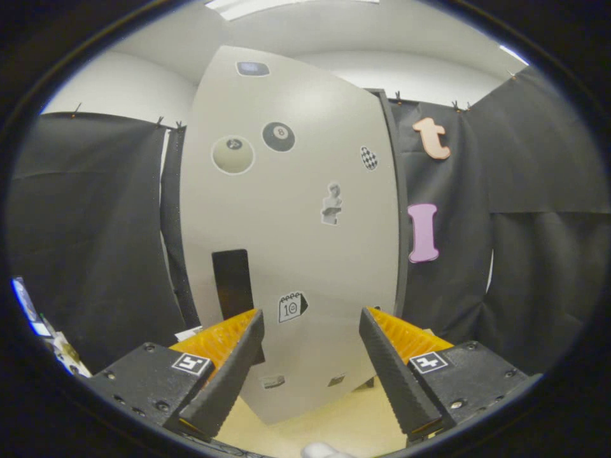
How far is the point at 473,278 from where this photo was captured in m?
0.797

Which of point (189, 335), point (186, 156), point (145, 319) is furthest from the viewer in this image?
point (145, 319)

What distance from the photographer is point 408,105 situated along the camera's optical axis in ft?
2.719

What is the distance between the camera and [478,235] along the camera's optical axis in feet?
2.560

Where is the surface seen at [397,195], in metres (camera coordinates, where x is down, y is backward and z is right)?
(-0.078, -0.381, 0.186)

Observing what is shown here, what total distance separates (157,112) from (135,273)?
1.251 m

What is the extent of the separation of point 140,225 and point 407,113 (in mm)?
1626

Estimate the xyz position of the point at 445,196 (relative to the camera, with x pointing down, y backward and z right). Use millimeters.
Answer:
(-186, -822, 684)

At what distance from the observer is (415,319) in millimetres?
903

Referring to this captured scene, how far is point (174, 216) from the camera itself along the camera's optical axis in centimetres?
99.9

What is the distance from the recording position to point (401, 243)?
0.384 m

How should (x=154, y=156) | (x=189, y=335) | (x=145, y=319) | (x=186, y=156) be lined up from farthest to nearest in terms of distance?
(x=154, y=156)
(x=145, y=319)
(x=189, y=335)
(x=186, y=156)

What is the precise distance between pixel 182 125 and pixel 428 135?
1.572 meters

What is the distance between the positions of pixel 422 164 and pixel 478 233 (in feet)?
1.680

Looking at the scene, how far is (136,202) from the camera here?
2.777 ft

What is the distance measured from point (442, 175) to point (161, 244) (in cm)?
157.0

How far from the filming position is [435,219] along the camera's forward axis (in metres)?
0.847

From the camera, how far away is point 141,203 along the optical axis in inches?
34.49

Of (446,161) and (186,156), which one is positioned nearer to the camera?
(186,156)

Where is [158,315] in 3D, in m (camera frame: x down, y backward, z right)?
(0.575, -0.847, -0.856)

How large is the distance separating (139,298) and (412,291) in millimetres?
1467

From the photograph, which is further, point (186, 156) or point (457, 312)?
point (457, 312)
